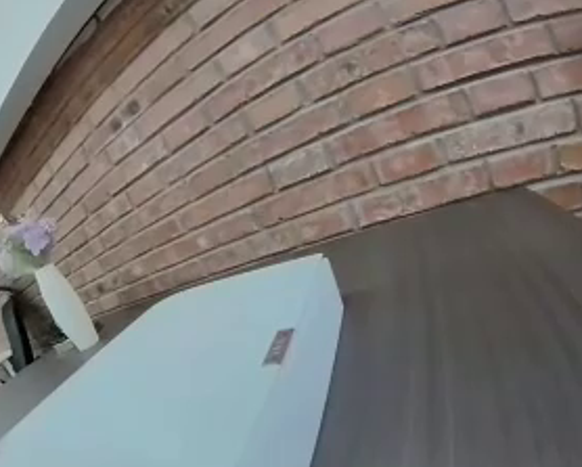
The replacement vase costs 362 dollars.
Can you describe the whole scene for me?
A large white object with a small label lies on a dark brown wooden surface. A white vase with pale purple and white flowers stands at the left. Behind everything is a wall of reddish bricks.
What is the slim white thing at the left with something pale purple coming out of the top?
A vase of flowers
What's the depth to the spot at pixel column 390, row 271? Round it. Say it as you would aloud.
Forty-one centimetres
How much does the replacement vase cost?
362 dollars
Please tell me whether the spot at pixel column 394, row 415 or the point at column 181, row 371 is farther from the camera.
The spot at pixel column 394, row 415
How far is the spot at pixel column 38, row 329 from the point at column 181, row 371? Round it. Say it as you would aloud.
One hundred fifty-one centimetres
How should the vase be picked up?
Grip it gently around its body and keep it upright so the flowers don't fall out.
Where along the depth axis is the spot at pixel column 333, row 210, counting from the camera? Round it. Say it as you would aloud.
Sixty-four centimetres
